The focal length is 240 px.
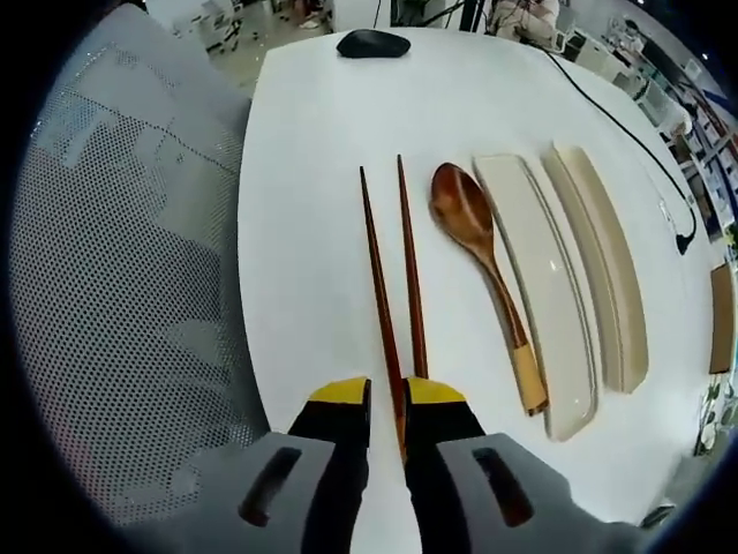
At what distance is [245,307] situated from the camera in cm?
14.7

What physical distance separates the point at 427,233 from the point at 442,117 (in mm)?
132

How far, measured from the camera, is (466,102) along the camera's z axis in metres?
0.208

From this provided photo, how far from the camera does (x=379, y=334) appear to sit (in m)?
0.143

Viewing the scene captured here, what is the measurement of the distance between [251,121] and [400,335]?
258mm

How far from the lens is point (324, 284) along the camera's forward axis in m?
0.152

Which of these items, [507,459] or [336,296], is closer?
[507,459]

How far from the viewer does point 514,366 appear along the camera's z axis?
13.6 centimetres

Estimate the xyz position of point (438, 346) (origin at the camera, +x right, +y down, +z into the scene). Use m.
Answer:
(0.035, 0.047, 0.141)

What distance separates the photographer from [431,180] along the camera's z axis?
0.161m

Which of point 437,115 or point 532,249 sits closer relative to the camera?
point 532,249

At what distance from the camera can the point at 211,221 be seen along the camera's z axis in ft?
0.608

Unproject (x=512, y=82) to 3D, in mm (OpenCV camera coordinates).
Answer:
(189, -269, 233)

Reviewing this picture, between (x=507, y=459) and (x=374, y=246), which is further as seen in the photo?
(x=374, y=246)

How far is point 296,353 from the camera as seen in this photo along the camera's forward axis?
0.139 meters

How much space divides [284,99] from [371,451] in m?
0.335

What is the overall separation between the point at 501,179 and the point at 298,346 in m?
0.197

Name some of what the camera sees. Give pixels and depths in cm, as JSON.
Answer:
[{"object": "open case", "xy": [542, 289], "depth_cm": 14.9}, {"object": "white bench", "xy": [311, 173], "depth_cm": 17.7}, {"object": "spoon", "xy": [464, 212], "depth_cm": 14.9}]
